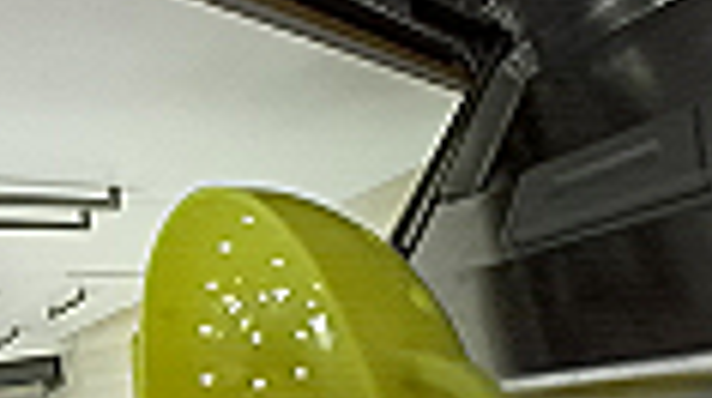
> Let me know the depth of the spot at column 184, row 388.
That's 19.7cm.
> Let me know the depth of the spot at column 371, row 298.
That's 11.5cm.
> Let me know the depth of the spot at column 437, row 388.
That's 10.0cm.
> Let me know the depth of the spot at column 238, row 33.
That's 50.1cm.
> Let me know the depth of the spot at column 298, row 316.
That's 19.9cm.
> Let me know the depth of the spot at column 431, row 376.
That's 10.1cm.
